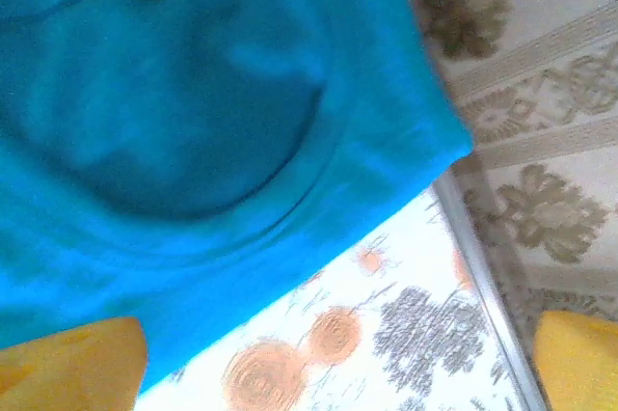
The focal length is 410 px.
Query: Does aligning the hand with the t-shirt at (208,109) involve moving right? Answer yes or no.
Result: No.
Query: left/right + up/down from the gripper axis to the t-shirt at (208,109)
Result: Left 48mm and up 32mm.
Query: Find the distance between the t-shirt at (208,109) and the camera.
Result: ~152mm.
